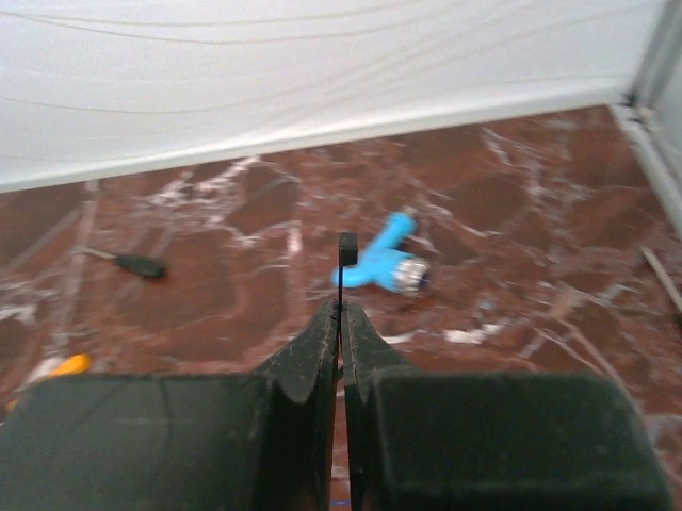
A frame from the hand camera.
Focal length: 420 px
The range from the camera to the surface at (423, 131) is 51.4cm.
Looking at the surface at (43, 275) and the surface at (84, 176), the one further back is the surface at (84, 176).
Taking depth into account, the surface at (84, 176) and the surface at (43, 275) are 17.4cm apart.
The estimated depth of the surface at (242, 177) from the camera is 53.7cm.
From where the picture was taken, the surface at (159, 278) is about 47.0cm away.
